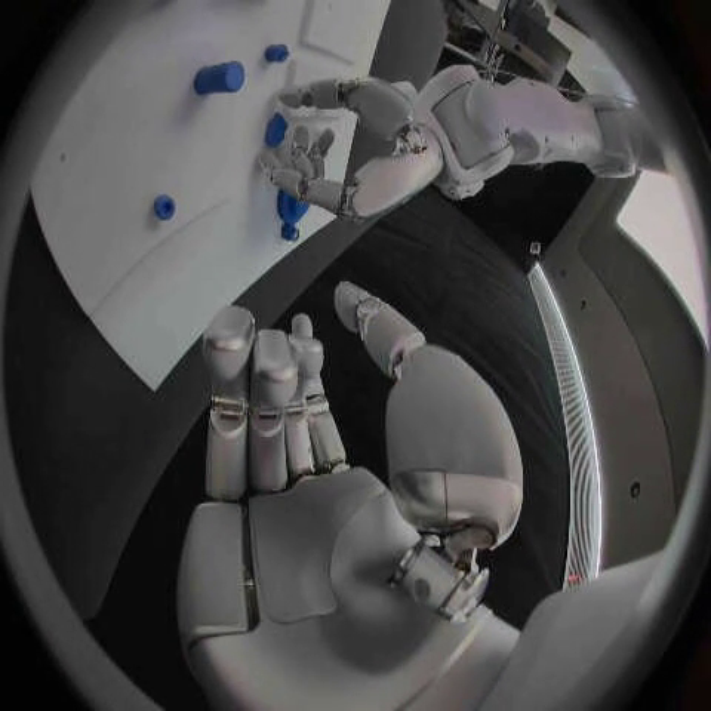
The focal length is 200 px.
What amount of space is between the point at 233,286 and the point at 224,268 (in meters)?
0.031

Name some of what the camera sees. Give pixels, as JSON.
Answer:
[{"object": "board", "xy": [134, 224]}]

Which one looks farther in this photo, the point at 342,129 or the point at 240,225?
the point at 342,129

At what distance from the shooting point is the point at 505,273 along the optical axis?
1844 millimetres

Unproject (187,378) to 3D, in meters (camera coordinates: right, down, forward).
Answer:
(-0.214, 0.024, 0.212)

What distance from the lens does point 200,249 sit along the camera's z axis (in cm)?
14.4

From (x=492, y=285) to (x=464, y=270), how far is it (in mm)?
392

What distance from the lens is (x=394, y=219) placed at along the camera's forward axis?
141.6 centimetres

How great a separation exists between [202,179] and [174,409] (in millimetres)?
230

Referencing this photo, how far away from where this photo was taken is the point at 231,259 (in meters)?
0.190

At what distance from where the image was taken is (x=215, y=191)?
4.81 inches

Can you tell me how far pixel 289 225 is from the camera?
0.794 feet

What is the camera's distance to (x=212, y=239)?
15.2 cm

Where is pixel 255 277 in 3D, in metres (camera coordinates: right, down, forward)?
(-0.128, -0.085, 0.248)

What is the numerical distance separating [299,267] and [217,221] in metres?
0.231

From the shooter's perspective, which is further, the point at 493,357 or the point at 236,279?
the point at 493,357

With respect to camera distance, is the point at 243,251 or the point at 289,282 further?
the point at 289,282

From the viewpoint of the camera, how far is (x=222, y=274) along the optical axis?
18.9 cm
